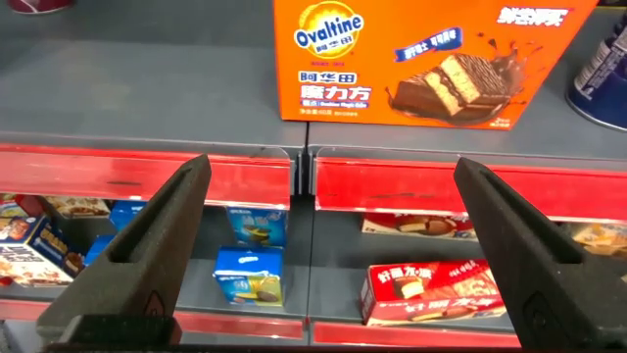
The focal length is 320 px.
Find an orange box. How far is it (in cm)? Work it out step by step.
Pixel: (430, 59)
Edges: (276, 65), (554, 65)
Size in the image = 554 − 276 = 278 px
Real size ≈ 17.4 cm
Depth = focal length × real size ÷ size in the image = 320 × 17.4 ÷ 278 = 20.0 cm
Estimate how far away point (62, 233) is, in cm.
51.2
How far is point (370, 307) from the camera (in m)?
0.489
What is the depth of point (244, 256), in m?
0.470
